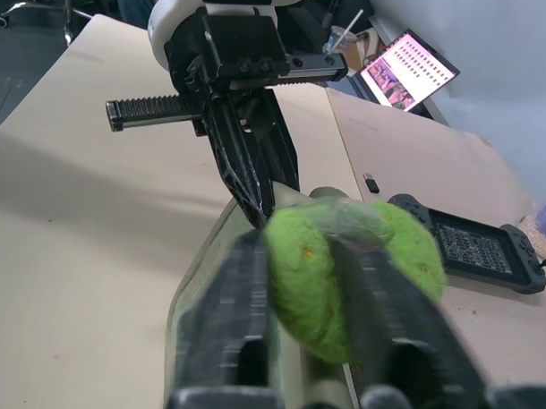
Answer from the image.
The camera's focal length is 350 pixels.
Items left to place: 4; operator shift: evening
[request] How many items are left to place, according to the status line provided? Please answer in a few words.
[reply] 4 items
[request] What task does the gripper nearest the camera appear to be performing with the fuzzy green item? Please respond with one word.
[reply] Grasping
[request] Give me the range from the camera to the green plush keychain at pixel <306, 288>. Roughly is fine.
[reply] Approximately 88 mm.
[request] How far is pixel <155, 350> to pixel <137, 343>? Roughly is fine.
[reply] Approximately 13 mm.
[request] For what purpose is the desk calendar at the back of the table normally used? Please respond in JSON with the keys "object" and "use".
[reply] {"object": "desk calendar", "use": "keeping track of dates"}
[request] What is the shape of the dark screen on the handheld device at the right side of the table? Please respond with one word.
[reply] Rectangular
